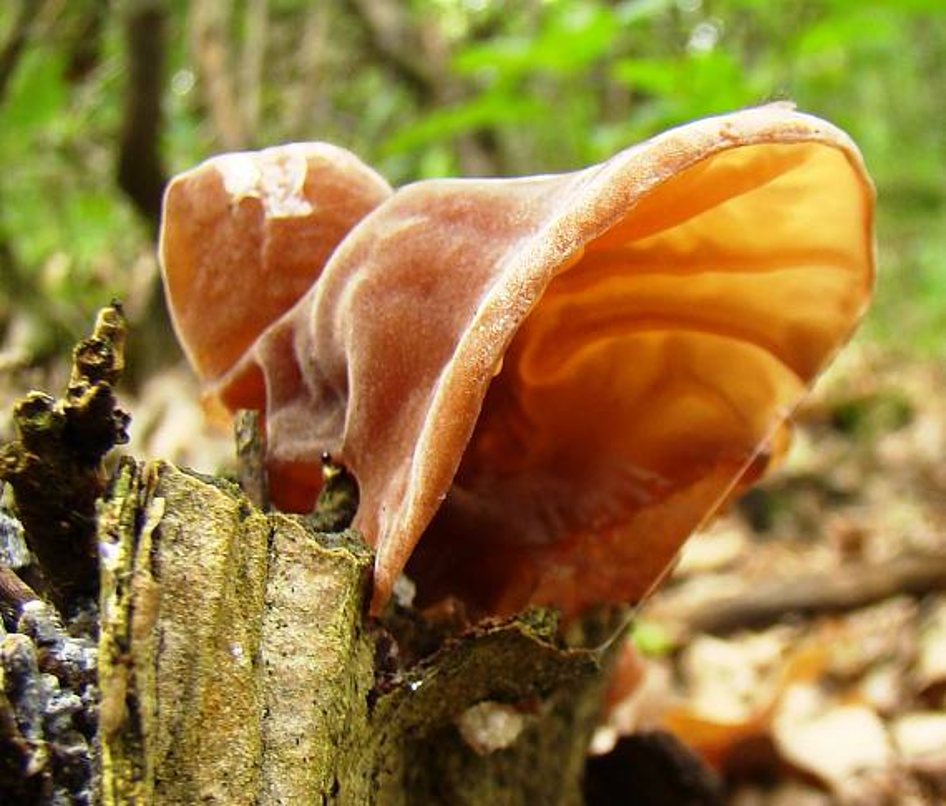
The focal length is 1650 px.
what depth is the mushroom seen at (551, 352) at 0.146 m.
Give me the depth of the twig seen at (251, 456). 0.135 m.
